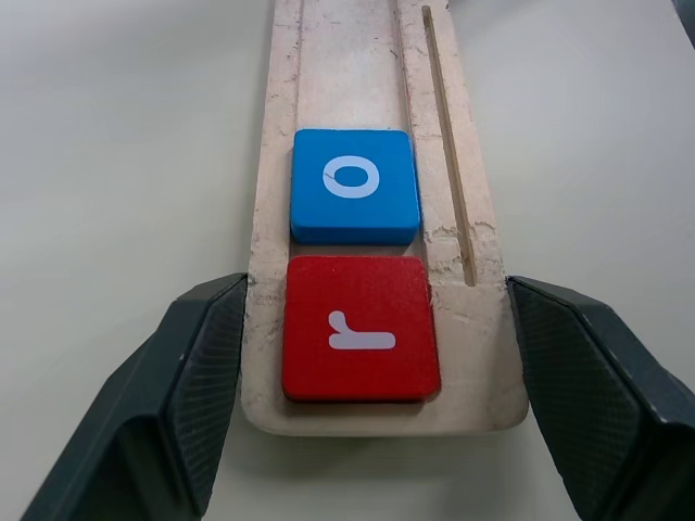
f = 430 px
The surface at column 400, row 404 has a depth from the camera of 8.9 cm.
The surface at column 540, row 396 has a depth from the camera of 8.4 cm.
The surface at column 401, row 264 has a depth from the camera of 9.8 cm.
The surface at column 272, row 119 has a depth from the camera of 12.4 cm.
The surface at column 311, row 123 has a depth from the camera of 12.6 cm.
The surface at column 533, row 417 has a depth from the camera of 9.6 cm.
